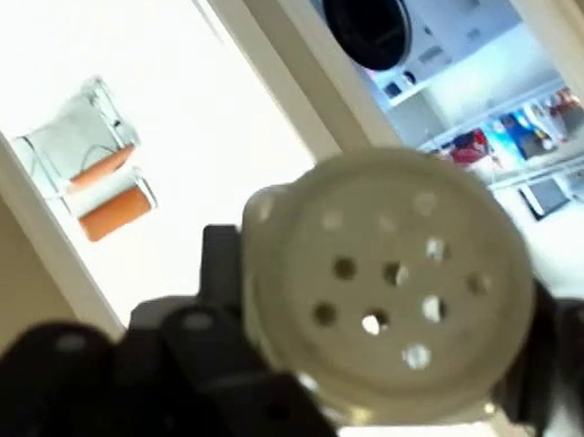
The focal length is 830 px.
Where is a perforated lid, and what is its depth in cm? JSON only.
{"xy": [386, 265], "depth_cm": 14.1}
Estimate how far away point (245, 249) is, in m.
0.15
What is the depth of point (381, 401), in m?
0.14
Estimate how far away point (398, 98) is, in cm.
393.0
